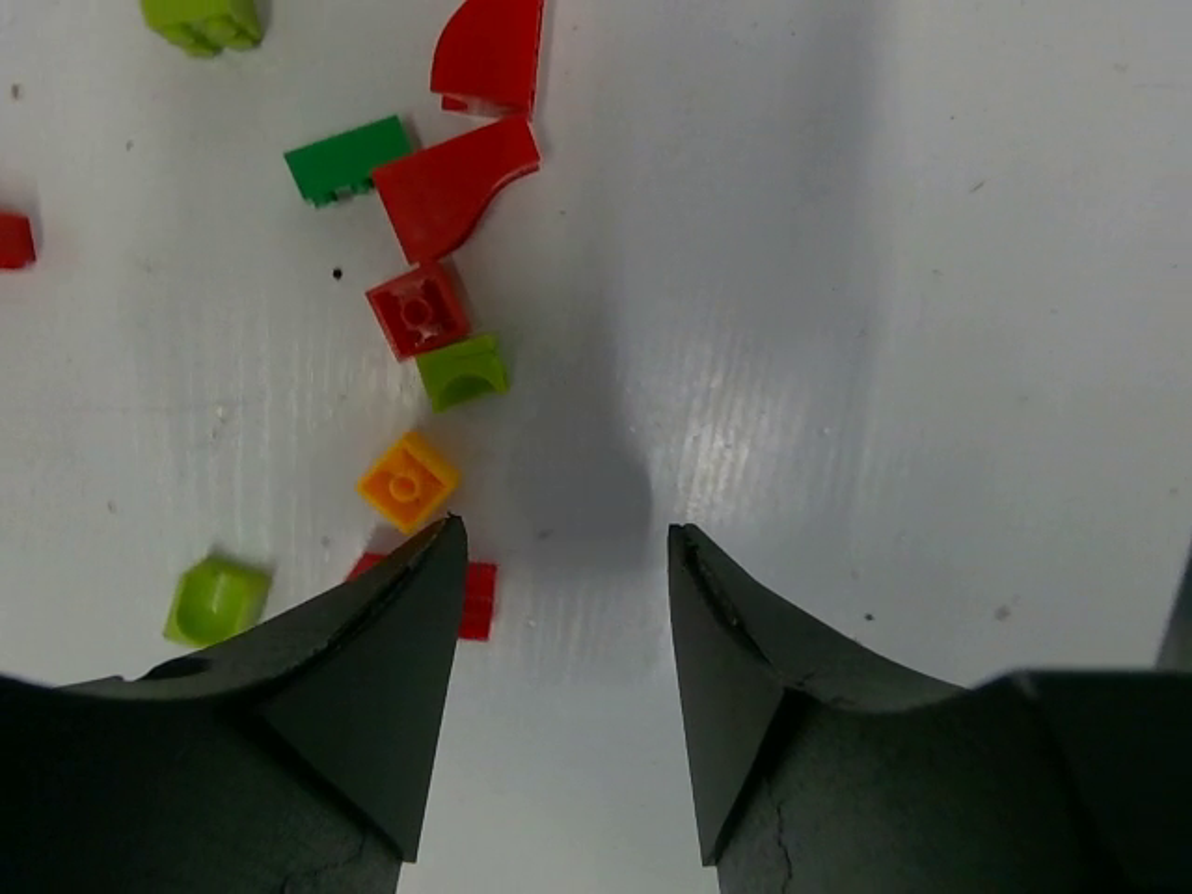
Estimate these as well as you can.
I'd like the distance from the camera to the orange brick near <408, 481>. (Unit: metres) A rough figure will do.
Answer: 0.16 meters.
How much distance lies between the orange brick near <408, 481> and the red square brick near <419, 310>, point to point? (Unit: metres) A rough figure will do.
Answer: 0.04 meters.
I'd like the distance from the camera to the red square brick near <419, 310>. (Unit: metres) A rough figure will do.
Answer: 0.15 meters.
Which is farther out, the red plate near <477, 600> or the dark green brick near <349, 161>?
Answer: The red plate.
